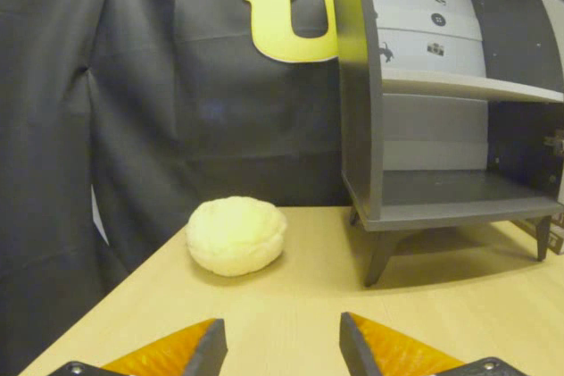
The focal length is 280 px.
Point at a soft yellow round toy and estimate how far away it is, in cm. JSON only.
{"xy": [235, 229], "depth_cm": 49.1}
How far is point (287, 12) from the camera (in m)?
0.73
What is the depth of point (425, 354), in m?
0.09
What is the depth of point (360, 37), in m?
0.35
